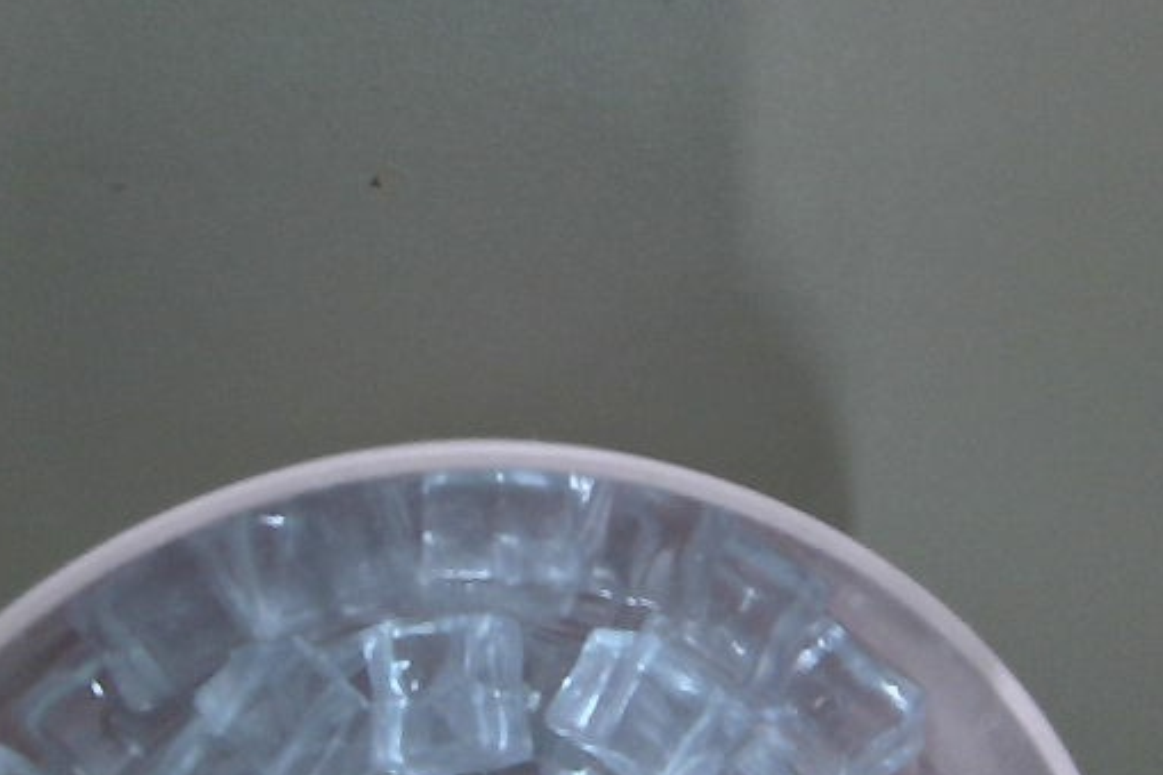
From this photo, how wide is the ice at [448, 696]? The ice at [448, 696]: about 2.4 cm.
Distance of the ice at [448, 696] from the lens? 16.8 cm from the camera.
